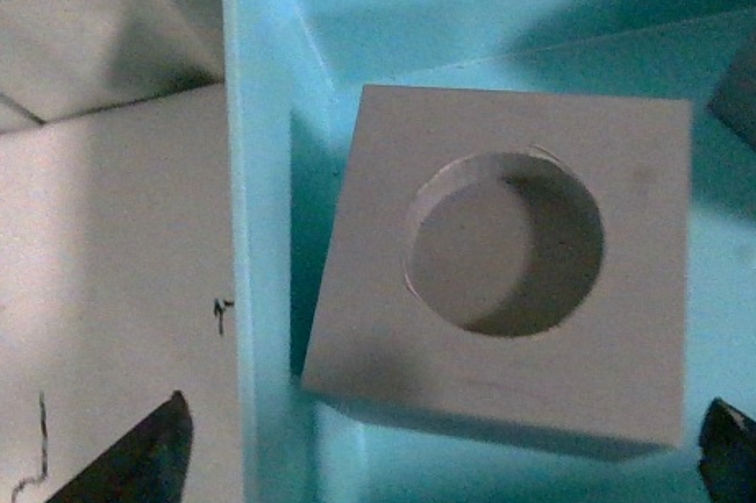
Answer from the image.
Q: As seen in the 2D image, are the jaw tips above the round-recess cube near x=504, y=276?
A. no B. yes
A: A
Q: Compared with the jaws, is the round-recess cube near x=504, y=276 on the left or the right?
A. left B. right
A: B
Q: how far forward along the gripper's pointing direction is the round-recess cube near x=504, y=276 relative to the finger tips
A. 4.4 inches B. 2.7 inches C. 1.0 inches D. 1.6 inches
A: B
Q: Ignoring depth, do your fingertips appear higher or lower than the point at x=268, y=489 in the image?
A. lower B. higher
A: B
